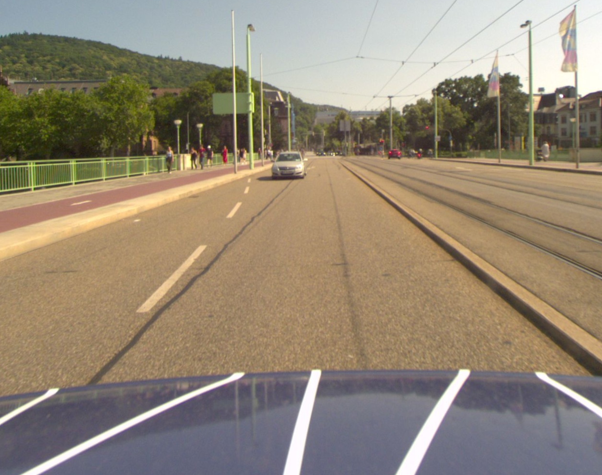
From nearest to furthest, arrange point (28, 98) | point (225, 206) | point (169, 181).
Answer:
1. point (225, 206)
2. point (169, 181)
3. point (28, 98)

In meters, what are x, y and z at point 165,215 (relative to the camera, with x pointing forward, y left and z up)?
(12.01, 3.62, 0.64)

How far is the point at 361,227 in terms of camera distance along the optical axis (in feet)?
30.1

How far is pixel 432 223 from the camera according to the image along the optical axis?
8.84 m

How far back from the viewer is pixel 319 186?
18599 millimetres

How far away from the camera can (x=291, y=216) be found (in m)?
11.0

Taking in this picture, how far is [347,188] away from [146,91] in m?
65.9

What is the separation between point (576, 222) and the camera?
8.57 metres

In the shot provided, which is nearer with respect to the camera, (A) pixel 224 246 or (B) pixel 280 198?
(A) pixel 224 246

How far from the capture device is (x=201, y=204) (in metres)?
14.0

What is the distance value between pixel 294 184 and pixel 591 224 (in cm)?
1348

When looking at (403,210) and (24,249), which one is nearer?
(24,249)

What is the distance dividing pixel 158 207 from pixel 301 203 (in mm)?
4141

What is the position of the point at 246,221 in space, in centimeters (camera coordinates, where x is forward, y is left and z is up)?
(1032, 124, 40)

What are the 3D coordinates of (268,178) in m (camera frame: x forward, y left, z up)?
(25.10, 1.82, 3.42)

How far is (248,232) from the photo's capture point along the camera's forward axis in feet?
29.9

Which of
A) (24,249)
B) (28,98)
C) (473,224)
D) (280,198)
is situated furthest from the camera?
(28,98)

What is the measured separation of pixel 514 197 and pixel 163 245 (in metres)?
9.84

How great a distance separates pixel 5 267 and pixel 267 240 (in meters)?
4.06

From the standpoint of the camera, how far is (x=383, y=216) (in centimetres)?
1039

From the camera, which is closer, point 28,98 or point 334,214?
point 334,214

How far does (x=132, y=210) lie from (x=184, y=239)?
3.81 metres

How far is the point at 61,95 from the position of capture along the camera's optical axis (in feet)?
234
